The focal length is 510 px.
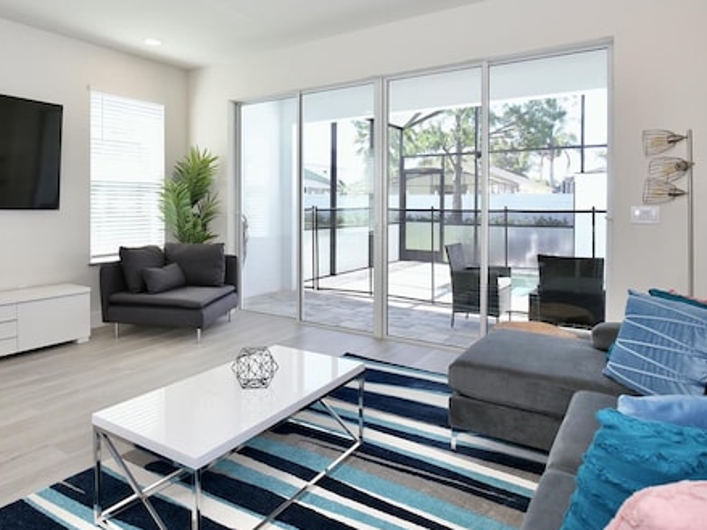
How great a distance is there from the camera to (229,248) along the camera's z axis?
6007 mm

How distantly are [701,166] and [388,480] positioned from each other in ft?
9.82

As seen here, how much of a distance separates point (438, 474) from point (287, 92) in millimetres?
4265

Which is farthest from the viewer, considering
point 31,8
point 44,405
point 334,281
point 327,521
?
point 334,281

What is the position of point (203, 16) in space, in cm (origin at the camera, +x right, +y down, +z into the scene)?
(-133, -220, 439)

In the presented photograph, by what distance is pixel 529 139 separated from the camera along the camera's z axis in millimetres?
4205

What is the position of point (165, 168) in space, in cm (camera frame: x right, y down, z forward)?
(-225, -115, 591)

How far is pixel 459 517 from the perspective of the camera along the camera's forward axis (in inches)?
82.0

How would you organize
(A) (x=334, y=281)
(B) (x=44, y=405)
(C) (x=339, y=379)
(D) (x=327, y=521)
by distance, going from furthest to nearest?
(A) (x=334, y=281)
(B) (x=44, y=405)
(C) (x=339, y=379)
(D) (x=327, y=521)

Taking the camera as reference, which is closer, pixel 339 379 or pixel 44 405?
pixel 339 379

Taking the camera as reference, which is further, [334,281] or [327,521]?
[334,281]

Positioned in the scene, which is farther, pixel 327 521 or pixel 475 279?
pixel 475 279

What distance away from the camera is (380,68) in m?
4.80

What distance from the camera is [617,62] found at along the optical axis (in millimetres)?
3820

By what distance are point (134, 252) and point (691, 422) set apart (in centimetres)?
479

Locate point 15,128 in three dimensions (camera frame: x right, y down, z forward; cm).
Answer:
(-304, -123, 434)

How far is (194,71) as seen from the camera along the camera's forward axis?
609 centimetres

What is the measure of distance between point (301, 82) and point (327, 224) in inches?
59.4

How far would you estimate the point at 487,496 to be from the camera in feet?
7.33

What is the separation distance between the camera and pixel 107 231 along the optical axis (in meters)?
5.37

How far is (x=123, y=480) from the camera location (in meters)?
2.25

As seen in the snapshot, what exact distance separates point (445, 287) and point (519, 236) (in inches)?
32.6

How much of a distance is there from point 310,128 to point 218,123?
1.27 meters
